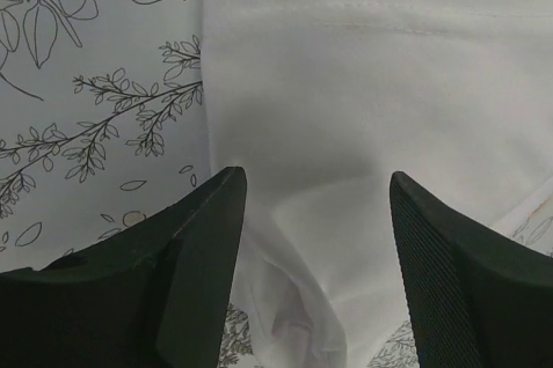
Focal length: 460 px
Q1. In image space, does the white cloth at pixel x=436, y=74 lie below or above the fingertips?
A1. above

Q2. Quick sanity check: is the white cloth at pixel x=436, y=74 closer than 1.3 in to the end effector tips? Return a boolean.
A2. false

